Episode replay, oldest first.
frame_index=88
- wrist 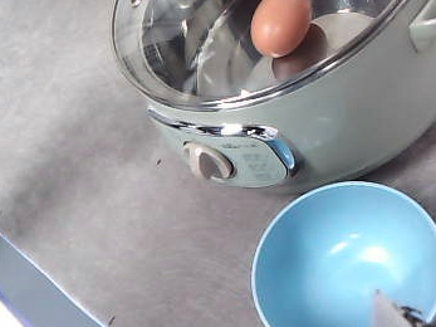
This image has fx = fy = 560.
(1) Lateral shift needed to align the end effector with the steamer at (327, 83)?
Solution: For the fingers to line up with the steamer at (327, 83), the hand should shift 82 mm to the right.
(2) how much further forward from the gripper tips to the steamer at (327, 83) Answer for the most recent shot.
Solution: The forward distance from the fingertips along the tool axis to the steamer at (327, 83) is 216 mm.
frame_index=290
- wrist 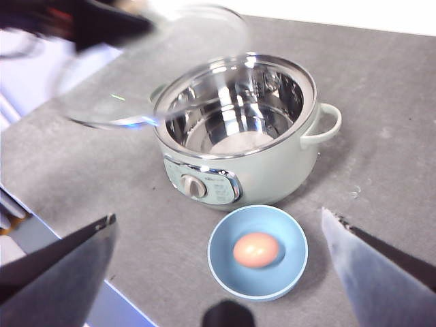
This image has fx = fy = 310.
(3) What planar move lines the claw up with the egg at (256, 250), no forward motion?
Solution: Centering the claw on the egg at (256, 250) means moving it 43 mm to the right and 168 mm down.
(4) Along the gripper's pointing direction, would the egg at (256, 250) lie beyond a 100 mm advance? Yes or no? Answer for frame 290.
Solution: yes
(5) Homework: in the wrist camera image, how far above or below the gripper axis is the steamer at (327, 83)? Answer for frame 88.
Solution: Looking through the wrist camera, the vertical separation between the gripper's forward line and the steamer at (327, 83) is 20 mm up.
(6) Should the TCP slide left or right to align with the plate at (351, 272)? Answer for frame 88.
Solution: For alignment with the plate at (351, 272), the direction of travel is right.
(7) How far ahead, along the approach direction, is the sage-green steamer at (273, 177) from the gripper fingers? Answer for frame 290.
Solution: The gripper's remaining advance to be level with the sage-green steamer at (273, 177) is 248 mm.
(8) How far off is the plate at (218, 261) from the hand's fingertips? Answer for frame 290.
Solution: Straight-line range from the fingertips to the plate at (218, 261): 272 mm.
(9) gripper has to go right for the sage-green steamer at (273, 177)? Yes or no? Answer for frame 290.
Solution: yes
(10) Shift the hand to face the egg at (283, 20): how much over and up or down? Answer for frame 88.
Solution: In the wrist camera view, aligning the jaws with the egg at (283, 20) takes a move of 74 mm to the right and 49 mm up.
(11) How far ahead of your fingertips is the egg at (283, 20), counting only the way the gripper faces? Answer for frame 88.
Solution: In the gripper's forward direction, the gap from the tips to the egg at (283, 20) measures 333 mm.
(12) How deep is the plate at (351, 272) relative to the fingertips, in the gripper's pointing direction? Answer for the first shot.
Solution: The forward distance from the fingertips along the tool axis to the plate at (351, 272) is 236 mm.
